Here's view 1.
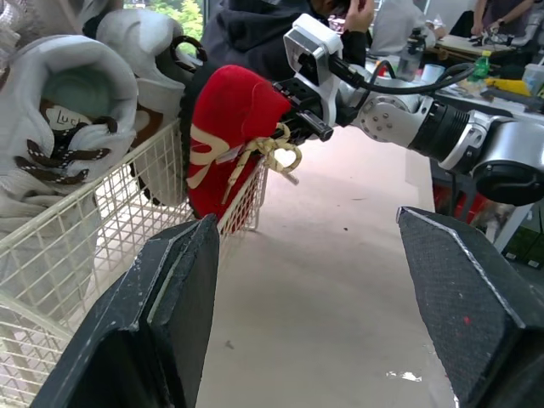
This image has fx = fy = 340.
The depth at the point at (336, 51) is twenty-seven centimetres.
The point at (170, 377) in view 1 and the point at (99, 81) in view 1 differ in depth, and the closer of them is the point at (170, 377) in view 1.
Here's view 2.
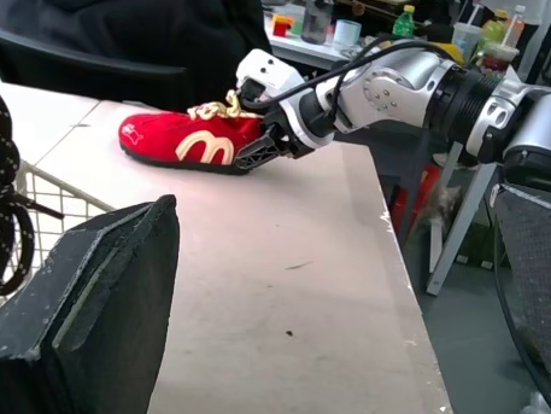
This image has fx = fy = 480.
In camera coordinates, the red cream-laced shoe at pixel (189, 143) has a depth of fifty centimetres.
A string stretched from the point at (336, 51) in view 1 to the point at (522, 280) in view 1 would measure twenty-five centimetres.
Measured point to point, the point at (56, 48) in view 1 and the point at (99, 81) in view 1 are two centimetres apart.
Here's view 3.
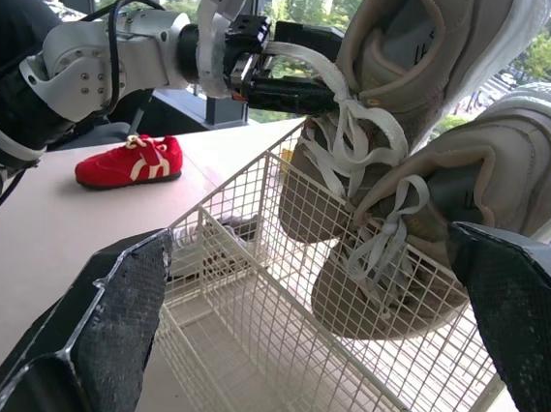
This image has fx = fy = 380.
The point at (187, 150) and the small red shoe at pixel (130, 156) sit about fifteen centimetres from each other.
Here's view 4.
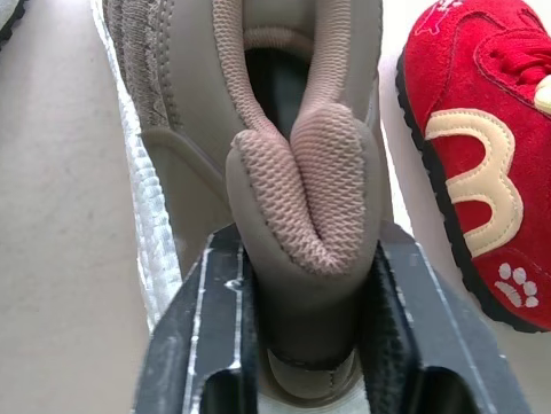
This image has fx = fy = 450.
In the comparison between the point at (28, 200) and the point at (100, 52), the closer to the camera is the point at (28, 200).
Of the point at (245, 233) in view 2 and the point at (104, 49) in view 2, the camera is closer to the point at (245, 233) in view 2.
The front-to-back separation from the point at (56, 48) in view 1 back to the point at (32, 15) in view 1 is three centimetres.
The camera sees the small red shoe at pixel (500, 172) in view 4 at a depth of seventeen centimetres.
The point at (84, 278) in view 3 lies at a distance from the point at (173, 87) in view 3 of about twenty-seven centimetres.
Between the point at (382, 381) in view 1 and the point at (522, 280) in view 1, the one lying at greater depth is the point at (382, 381) in view 1.
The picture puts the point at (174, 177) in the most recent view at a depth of ten centimetres.
